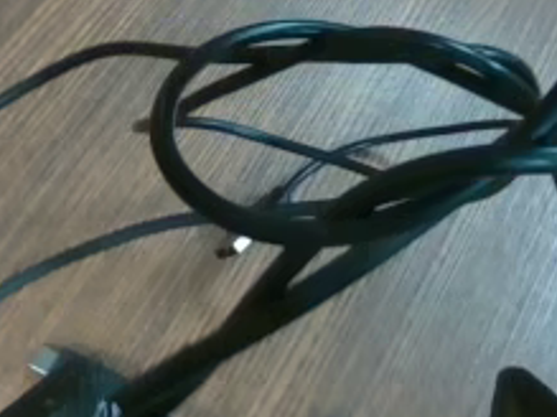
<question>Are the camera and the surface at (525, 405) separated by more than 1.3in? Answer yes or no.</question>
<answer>Yes</answer>
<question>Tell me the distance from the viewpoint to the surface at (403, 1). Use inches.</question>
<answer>13.3in from the camera.</answer>
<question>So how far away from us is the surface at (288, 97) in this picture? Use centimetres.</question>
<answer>Somewhere near 31.1cm.</answer>
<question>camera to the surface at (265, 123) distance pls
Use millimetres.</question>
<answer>About 306mm.</answer>
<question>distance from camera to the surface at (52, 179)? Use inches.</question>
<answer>It's roughly 10.9in from the lens.</answer>
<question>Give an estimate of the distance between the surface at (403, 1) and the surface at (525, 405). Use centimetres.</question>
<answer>Around 27.6cm.</answer>
